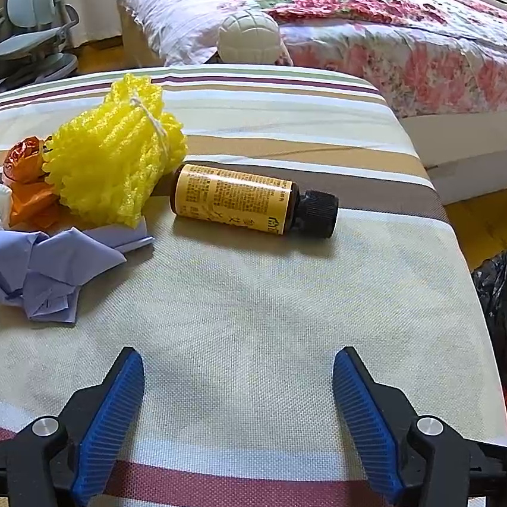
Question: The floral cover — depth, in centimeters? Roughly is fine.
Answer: Roughly 59 cm.

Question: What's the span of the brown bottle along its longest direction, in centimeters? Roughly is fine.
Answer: Roughly 7 cm.

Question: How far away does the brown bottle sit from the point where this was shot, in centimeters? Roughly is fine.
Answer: Roughly 15 cm.

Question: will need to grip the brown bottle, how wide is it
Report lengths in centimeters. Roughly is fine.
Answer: Roughly 2 cm.

